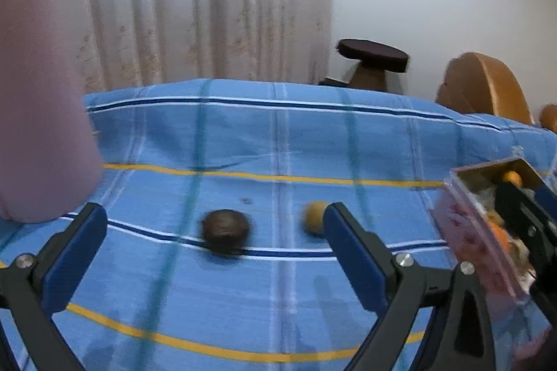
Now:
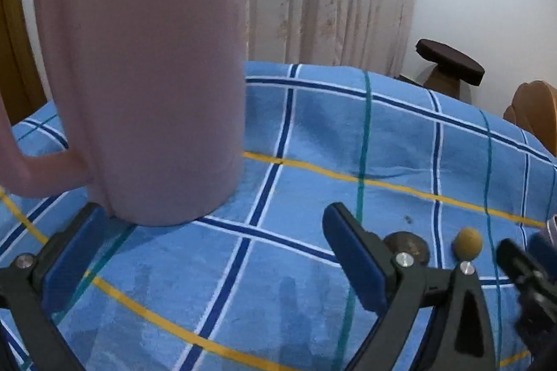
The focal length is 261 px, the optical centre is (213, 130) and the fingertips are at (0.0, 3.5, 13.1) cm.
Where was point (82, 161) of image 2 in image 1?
out of view
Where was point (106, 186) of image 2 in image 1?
[1, 195]
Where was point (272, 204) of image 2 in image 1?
[119, 199]
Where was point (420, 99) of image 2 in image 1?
[262, 93]
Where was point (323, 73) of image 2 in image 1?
[167, 89]
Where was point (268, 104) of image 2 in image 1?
[122, 123]
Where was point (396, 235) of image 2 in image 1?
[210, 213]
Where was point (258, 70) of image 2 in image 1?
[115, 97]
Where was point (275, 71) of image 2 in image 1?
[128, 95]
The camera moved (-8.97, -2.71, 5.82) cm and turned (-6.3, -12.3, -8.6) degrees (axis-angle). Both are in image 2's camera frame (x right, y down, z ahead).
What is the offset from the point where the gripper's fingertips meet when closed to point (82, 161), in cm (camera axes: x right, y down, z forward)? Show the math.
Same point in image 1: out of view, so can't triangulate
Estimated depth ≈ 14.6 cm
Right of the camera ≈ -8.1 cm
Down from the camera ≈ 1.9 cm
From the fingertips = (right, down, depth) - fingertips = (-8.1, 1.9, 14.6) - (0.0, 3.5, 13.1) = (-8.1, -1.6, 1.5) cm
Would the fingertips close on that exact spot? no
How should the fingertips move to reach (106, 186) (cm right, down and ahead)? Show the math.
Same point in image 1: (1, 195)
Lens distortion: too large to triangulate
Estimated depth ≈ 15.6 cm
Right of the camera ≈ -6.9 cm
Down from the camera ≈ 3.6 cm
From the fingertips = (right, down, depth) - fingertips = (-6.9, 3.6, 15.6) - (0.0, 3.5, 13.1) = (-6.9, 0.1, 2.5) cm
Would the fingertips close on that exact spot? no
